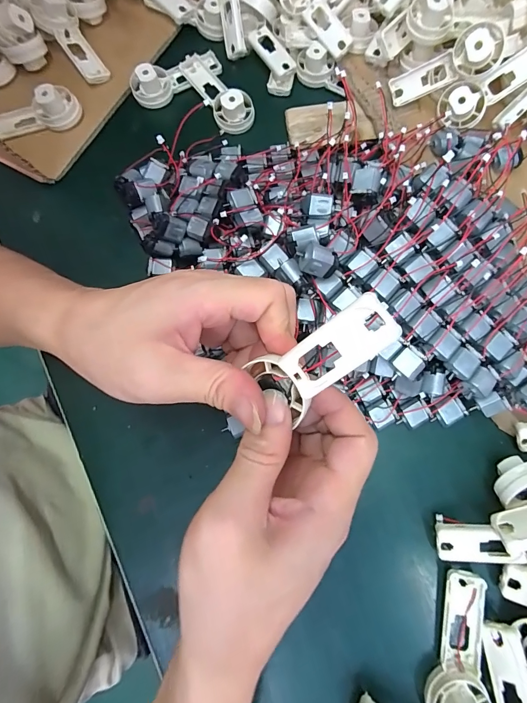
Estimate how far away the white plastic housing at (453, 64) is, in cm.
31.1
